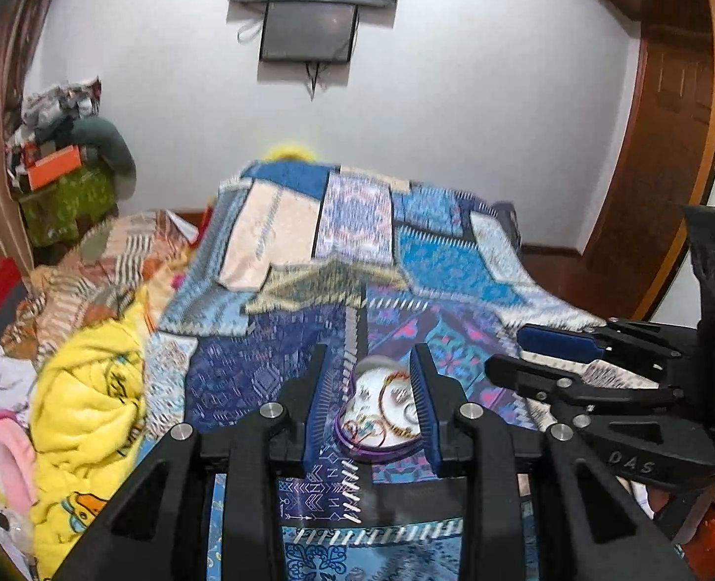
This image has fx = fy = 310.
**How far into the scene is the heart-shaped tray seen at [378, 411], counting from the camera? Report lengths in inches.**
About 10 in.

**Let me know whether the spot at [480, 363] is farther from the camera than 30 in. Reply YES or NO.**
NO

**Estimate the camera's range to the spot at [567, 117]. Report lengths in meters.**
It's about 1.27 m away.

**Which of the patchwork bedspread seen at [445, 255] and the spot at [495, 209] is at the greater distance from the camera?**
Looks like the spot at [495, 209].

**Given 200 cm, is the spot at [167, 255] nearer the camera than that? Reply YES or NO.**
YES

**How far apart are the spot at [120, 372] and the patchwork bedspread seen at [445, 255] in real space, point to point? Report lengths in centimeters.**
Just about 66 cm.

